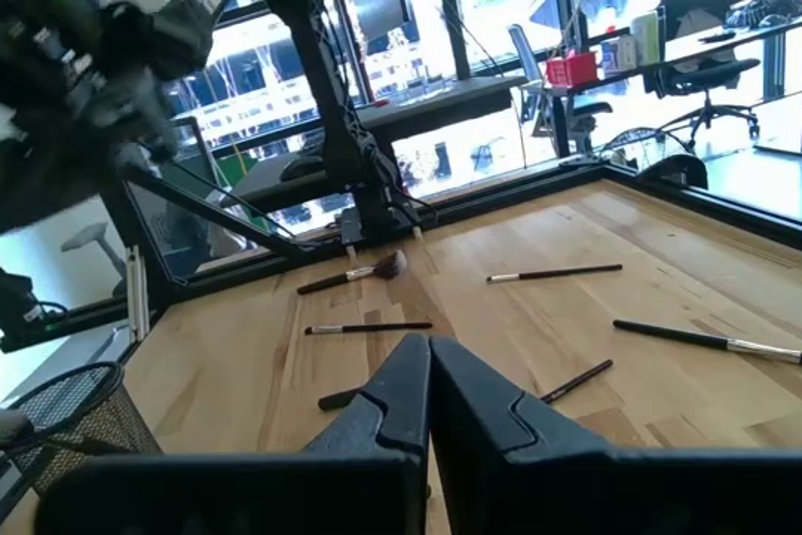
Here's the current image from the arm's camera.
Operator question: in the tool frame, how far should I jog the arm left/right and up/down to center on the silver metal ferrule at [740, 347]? It's 239 mm to the right and 115 mm down.
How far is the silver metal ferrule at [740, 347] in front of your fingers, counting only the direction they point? Looks like 204 mm.
